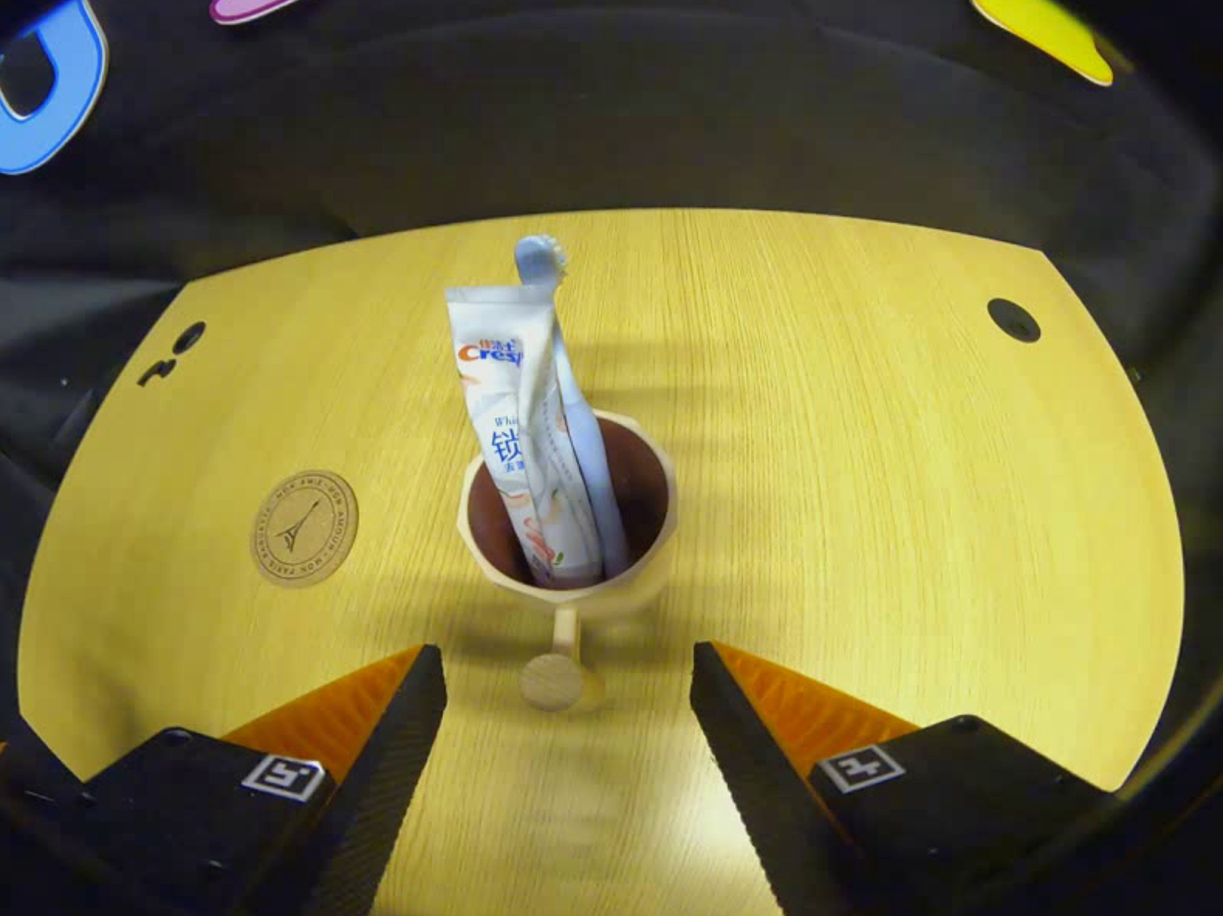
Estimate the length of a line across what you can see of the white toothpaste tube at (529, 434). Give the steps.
True size: about 3.0 cm
Edges: (480, 444), (567, 428)
Size in pixels = sqrt((567 - 480)^2 + (444 - 428)^2) = 88 px
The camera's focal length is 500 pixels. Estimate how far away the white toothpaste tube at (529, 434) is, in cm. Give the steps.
Distance = focal length * true size / size in pixels = 500 * 3.0 / 88 = 17.0 cm
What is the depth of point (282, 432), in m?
0.351
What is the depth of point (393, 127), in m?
0.302
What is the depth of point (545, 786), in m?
0.187
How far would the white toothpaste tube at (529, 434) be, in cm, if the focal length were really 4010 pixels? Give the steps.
Distance = focal length * true size / size in pixels = 4010 * 3.0 / 88 = 136.7 cm
